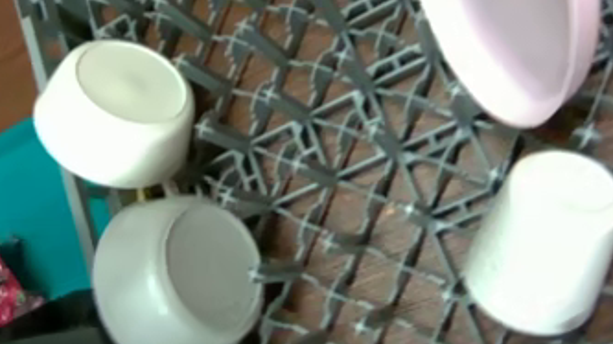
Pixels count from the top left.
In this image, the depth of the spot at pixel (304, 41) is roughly 48 centimetres.
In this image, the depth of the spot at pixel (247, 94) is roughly 47 centimetres.
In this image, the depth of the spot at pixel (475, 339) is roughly 40 centimetres.
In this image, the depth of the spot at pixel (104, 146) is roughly 39 centimetres.
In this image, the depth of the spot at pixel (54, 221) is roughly 53 centimetres.
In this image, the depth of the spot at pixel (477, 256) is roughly 34 centimetres.
